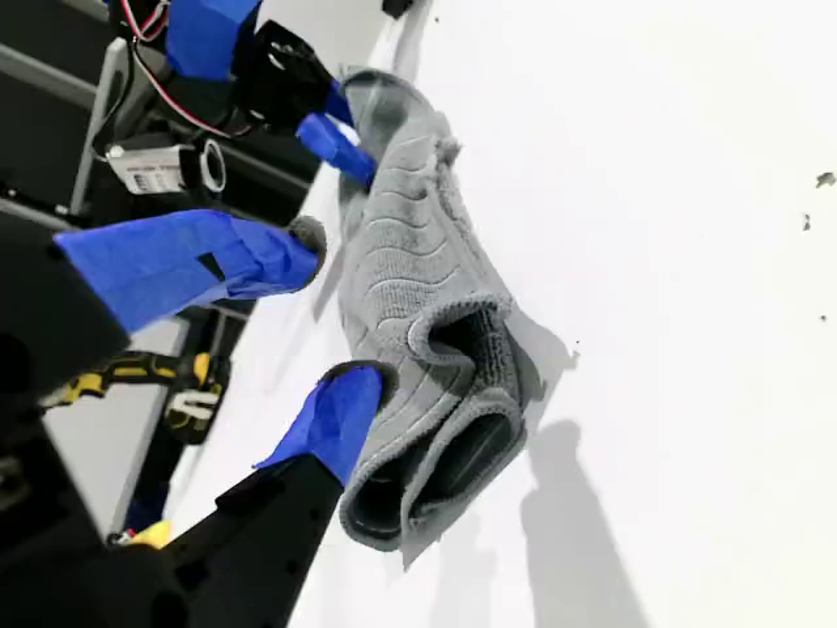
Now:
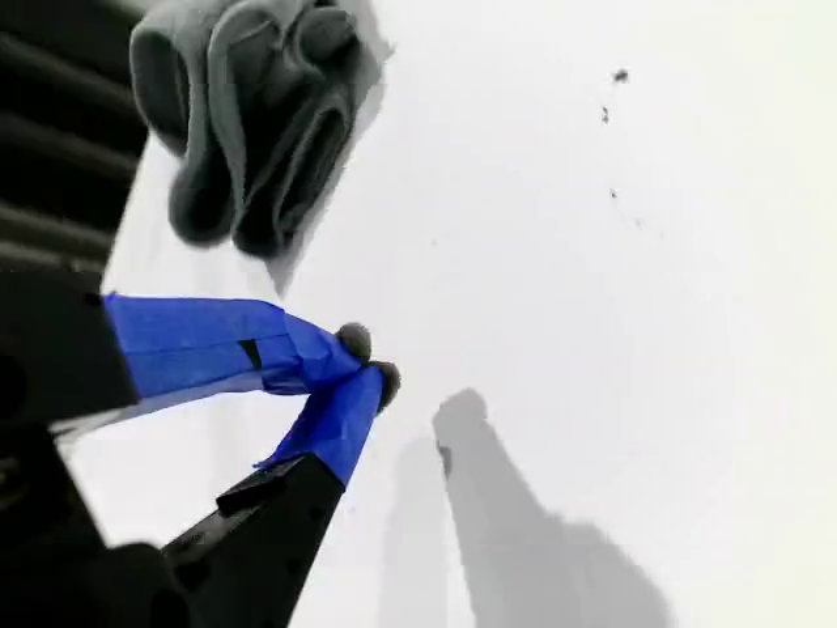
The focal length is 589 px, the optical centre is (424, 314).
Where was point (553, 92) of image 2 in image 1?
[744, 195]
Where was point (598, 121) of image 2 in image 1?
[798, 230]
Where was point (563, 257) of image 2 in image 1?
[751, 387]
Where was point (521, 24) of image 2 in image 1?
[704, 119]
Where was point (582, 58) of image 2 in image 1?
[783, 160]
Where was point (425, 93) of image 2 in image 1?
[584, 184]
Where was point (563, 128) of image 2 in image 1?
[755, 237]
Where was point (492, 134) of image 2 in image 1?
[662, 234]
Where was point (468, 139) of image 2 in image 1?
[633, 236]
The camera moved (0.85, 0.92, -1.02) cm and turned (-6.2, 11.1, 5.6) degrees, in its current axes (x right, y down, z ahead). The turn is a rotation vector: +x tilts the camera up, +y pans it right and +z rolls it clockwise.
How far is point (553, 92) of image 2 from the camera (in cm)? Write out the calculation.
In image 1: (744, 195)
Lens distortion: small
Without the rotation = (744, 195) rotated by (6.2, -11.1, -5.6) degrees = (601, 115)
Shift in x = 601 − 553 = 48 px
Pixels from centre = 601 − 424 = 177 px
Depth = (focal length × move right − pixels from centre × move ahead) / shift = (589 × 0.85 − 177 × (-1.02)) / 48 = (500.65 − (-180.54)) / 48 = 681.19 / 48 = 14.2 cm
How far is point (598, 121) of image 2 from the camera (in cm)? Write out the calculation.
In image 1: (798, 230)
Lens distortion: small
Without the rotation = (798, 230) rotated by (6.2, -11.1, -5.6) degrees = (649, 146)
Shift in x = 649 − 598 = 51 px
Pixels from centre = 649 − 424 = 225 px
Depth = (focal length × move right − pixels from centre × move ahead) / shift = (589 × 0.85 − 225 × (-1.02)) / 51 = (500.65 − (-229.5)) / 51 = 730.15 / 51 = 14.3 cm
